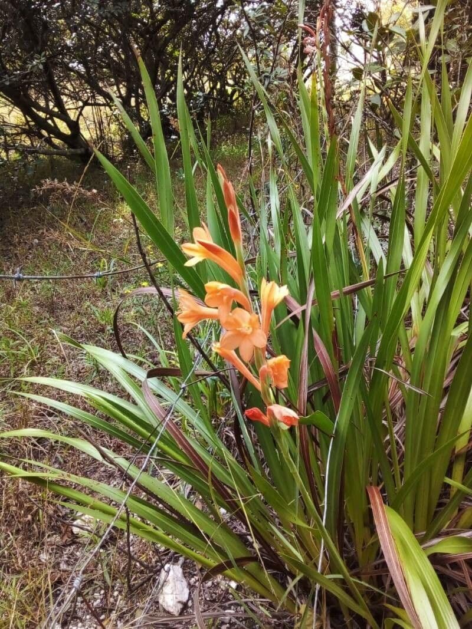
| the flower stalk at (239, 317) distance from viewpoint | 45.5cm |
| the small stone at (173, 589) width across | 4.9cm |
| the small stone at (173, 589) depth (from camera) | 89.4cm |
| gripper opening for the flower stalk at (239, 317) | 10.2cm |
